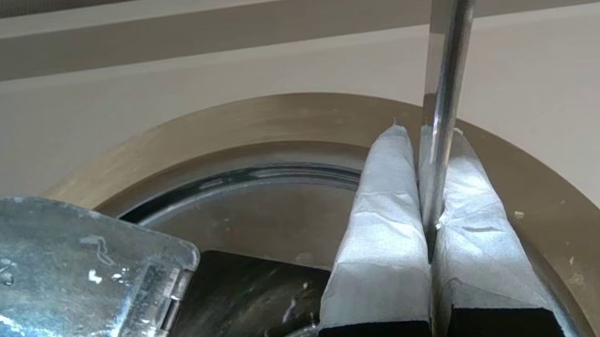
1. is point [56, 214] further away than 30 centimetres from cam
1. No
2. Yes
1. No
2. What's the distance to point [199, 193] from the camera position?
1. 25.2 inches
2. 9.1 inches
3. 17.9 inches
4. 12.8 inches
2. 9.1 inches
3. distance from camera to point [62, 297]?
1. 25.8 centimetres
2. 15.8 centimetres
2. 15.8 centimetres
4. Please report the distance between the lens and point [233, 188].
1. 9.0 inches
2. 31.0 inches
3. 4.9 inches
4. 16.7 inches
1. 9.0 inches
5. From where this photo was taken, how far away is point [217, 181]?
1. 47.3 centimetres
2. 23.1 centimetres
2. 23.1 centimetres
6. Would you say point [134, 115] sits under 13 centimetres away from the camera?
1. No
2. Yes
1. No
